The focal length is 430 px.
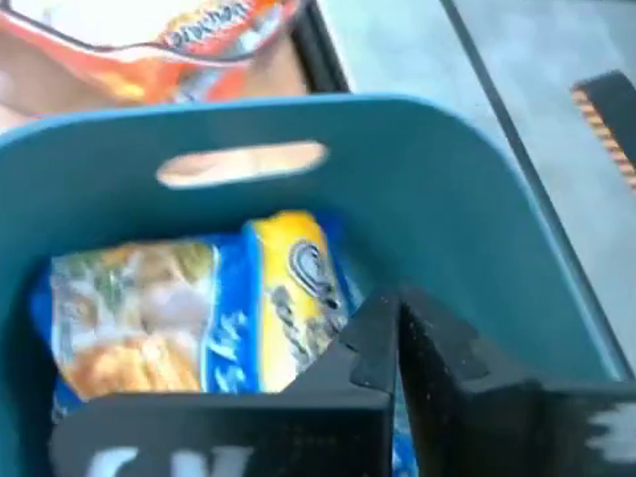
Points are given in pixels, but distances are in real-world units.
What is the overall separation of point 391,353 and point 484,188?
0.373 feet

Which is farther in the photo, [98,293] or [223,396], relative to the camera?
[98,293]

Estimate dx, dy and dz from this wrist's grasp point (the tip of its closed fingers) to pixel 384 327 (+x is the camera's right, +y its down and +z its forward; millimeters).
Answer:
(-6, -2, -29)

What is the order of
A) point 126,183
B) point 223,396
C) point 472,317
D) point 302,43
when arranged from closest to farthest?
point 223,396, point 126,183, point 472,317, point 302,43

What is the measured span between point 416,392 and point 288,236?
109 millimetres

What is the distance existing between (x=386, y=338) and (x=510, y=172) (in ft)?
0.344

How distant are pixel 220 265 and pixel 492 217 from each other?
108 millimetres

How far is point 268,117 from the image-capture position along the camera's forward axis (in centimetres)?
13.3

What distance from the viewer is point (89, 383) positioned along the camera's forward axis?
14.3 centimetres

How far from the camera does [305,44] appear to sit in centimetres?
28.1

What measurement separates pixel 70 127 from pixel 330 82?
0.637ft

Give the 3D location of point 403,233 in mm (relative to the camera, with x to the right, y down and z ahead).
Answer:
(41, -2, 203)

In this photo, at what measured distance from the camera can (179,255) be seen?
165 mm

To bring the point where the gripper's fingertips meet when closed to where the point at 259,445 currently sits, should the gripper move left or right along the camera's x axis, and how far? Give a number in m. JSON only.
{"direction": "left", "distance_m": 0.024}

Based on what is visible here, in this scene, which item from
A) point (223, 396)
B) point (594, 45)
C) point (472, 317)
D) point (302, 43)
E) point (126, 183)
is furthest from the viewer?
point (594, 45)

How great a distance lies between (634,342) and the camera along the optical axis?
134.5cm

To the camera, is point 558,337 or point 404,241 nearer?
point 558,337

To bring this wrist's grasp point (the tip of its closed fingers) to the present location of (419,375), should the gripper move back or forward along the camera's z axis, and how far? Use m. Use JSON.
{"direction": "back", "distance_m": 0.030}

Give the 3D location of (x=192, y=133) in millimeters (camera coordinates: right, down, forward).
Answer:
(-36, -31, 129)

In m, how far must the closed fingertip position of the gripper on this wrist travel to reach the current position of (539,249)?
0.080

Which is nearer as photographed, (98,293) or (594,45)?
(98,293)

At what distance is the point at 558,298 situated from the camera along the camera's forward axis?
15.2 cm

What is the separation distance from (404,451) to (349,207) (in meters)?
0.111

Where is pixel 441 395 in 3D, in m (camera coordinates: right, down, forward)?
(0.020, 0.025, 0.066)

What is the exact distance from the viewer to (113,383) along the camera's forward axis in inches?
5.67

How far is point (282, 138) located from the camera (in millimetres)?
145

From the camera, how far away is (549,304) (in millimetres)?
156
